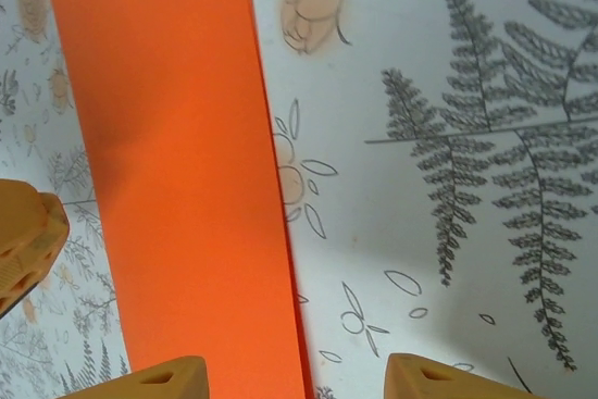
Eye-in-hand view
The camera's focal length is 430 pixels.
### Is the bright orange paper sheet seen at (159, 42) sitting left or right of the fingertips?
left

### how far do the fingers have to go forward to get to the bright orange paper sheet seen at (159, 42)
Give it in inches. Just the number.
3

